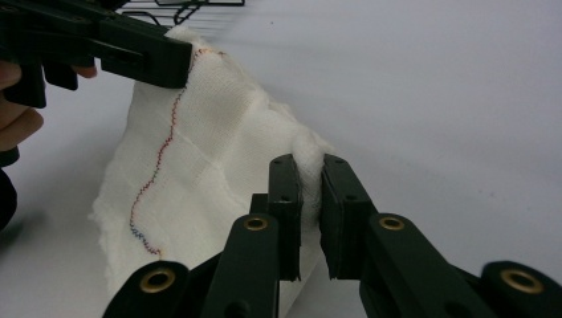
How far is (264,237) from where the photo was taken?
2.50 inches

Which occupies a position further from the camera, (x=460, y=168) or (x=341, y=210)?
(x=460, y=168)

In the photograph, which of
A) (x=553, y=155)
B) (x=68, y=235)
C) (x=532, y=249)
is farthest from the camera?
(x=68, y=235)

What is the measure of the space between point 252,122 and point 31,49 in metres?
0.099

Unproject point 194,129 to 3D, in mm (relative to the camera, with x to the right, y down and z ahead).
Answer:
(-45, -16, 151)

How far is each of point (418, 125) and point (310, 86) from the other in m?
0.091

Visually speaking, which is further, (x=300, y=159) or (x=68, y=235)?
(x=68, y=235)

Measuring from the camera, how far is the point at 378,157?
17.6 centimetres

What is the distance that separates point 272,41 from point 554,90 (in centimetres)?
23.0

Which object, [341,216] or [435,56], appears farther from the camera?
[435,56]

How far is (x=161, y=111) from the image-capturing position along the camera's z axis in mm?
161

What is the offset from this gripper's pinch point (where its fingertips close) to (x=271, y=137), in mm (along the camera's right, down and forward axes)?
(-13, -15, 3)

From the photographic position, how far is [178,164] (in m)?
0.165

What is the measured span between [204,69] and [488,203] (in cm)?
15.2

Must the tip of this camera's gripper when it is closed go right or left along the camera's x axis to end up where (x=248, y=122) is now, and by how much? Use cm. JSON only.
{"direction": "left", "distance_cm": 2.3}

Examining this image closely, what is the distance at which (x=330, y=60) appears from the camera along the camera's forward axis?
0.252 m

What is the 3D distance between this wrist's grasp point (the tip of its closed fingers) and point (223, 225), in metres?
0.050

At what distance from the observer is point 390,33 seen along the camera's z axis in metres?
0.254

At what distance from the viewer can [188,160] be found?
0.529ft

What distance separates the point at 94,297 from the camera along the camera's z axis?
0.556ft

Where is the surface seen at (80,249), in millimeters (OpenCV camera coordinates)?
(-137, 62, 196)

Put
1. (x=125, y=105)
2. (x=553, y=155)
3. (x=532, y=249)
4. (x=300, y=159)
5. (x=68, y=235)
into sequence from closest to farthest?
1. (x=300, y=159)
2. (x=532, y=249)
3. (x=553, y=155)
4. (x=68, y=235)
5. (x=125, y=105)

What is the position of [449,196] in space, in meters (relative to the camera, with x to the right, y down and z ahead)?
(0.089, 0.020, 0.150)

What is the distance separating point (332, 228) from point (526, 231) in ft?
0.360

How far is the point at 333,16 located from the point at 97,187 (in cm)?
27.4

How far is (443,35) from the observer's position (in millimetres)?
234

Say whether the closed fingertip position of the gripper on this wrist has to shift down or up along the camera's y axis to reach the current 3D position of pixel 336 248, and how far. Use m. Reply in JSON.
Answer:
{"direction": "down", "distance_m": 0.018}
